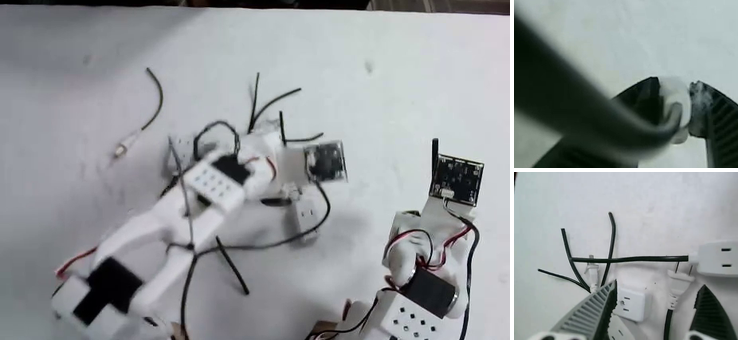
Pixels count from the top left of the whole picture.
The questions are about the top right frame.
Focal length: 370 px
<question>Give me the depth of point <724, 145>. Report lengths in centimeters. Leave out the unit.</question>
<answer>10</answer>
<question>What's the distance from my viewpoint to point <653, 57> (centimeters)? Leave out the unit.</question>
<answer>21</answer>
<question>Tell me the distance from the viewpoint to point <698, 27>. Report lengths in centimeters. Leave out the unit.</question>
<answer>22</answer>
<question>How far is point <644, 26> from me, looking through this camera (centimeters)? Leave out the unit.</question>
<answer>22</answer>
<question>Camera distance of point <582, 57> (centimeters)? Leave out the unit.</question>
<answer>21</answer>
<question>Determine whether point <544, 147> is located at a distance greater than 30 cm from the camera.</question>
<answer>no</answer>
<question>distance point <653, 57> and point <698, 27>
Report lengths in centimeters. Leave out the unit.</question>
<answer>3</answer>
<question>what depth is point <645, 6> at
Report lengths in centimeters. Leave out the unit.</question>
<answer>22</answer>
